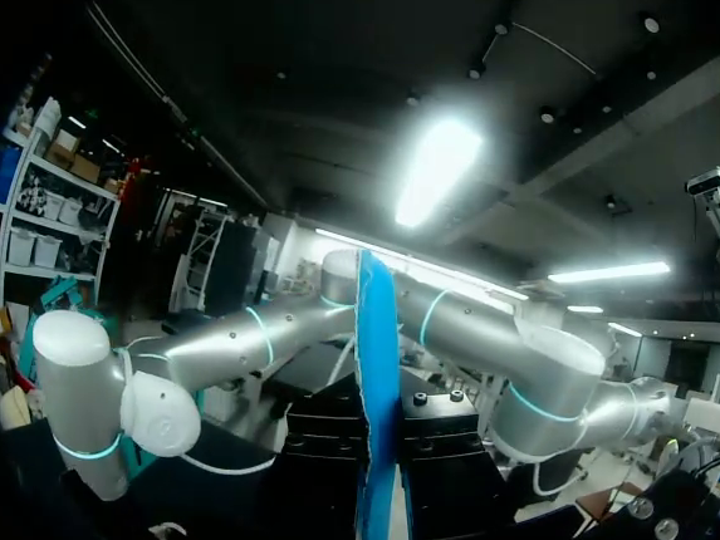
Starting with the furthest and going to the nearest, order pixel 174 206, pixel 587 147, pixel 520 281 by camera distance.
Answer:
pixel 520 281
pixel 174 206
pixel 587 147

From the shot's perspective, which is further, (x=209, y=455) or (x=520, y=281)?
(x=520, y=281)

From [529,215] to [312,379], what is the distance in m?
3.732

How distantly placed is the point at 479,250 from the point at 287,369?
5.273 metres

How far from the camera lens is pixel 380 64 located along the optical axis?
1948 mm

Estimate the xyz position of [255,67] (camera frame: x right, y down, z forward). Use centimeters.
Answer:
(-126.9, -233.7, 223.6)

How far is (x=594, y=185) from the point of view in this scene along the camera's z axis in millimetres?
2120

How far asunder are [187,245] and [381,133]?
3.806m

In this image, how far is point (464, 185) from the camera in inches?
135.06

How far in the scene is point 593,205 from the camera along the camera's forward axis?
2.416 m

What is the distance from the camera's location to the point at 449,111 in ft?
7.339

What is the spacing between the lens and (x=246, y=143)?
389.6 cm

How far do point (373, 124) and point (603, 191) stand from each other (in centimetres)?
299.6

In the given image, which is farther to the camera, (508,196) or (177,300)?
(177,300)

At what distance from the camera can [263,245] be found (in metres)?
1.966

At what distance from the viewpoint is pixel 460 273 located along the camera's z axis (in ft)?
18.371

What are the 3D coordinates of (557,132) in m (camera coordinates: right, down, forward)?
(1.869, -1.358, 1.781)

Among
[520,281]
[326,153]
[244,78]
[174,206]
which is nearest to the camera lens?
[244,78]

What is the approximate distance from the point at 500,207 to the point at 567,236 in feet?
4.340

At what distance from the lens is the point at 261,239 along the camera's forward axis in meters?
1.927

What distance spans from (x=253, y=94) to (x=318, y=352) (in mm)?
3217

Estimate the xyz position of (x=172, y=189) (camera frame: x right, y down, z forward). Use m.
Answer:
(-3.685, -1.567, 4.062)

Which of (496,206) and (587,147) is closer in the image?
(587,147)
